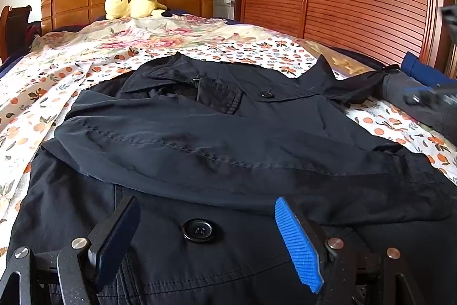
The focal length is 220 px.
Question: Would the yellow plush toy be on the right or left hand side of a person looking over the camera's shoulder?
Answer: Left

Question: Pulled directly away from the camera, would the yellow plush toy lead the way ahead of the black button located at (200, 230)?
Answer: Yes

Question: Would cropping away the left half of this picture keep the yellow plush toy in view?
Answer: No

Question: Which would a lidar pulse from the camera bounce back from later: the yellow plush toy or the black button located at (200, 230)?
Answer: The yellow plush toy

